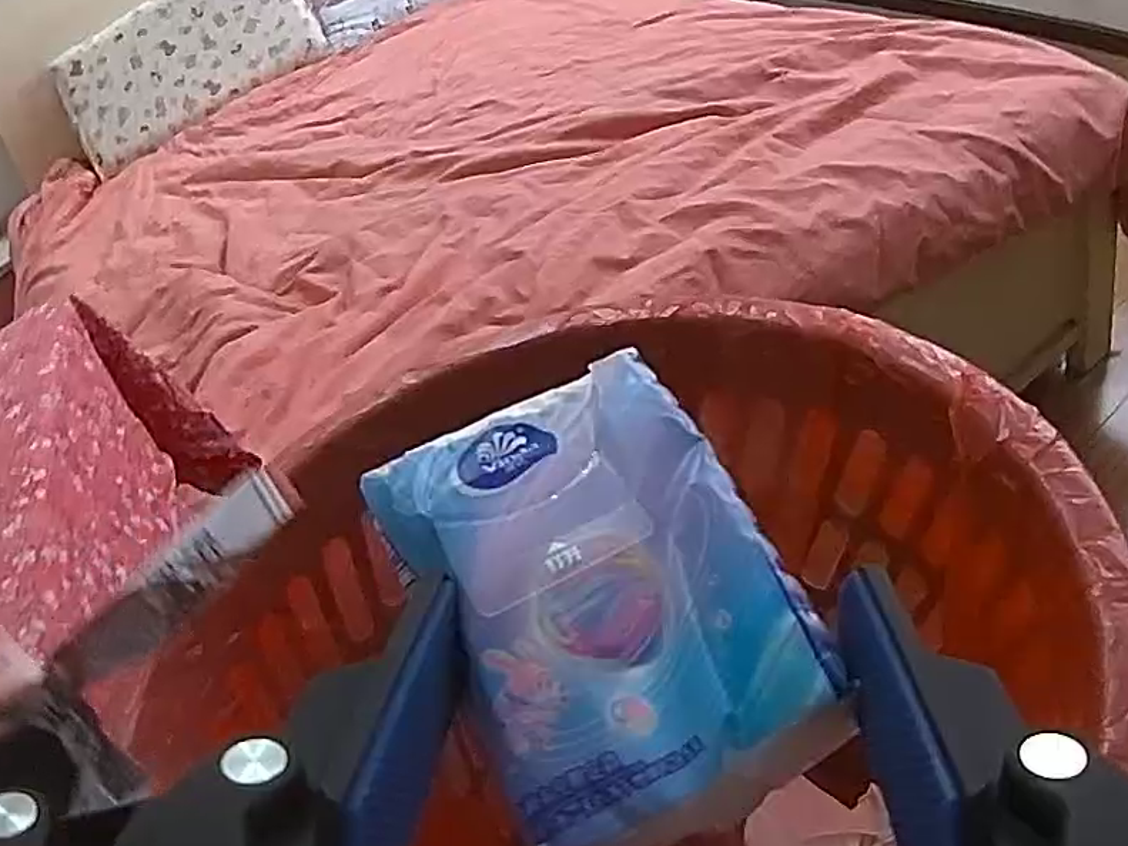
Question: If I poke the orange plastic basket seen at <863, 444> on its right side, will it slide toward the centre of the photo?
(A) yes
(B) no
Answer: (A) yes

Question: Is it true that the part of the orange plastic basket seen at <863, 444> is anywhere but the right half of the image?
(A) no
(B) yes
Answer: (A) no

